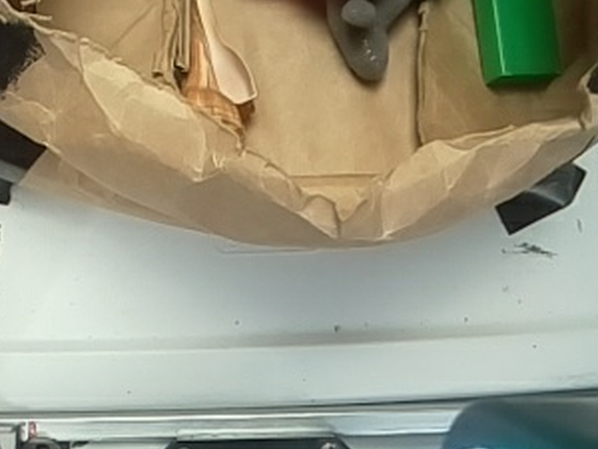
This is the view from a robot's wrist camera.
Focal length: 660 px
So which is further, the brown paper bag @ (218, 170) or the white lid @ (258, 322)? the white lid
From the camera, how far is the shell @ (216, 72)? 27.1 cm
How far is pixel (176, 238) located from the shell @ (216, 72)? 7.1 cm
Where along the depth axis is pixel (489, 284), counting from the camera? 29.8 cm
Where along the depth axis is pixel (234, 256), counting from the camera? 28.1 cm
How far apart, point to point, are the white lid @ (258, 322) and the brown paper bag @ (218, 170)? 13.1 cm
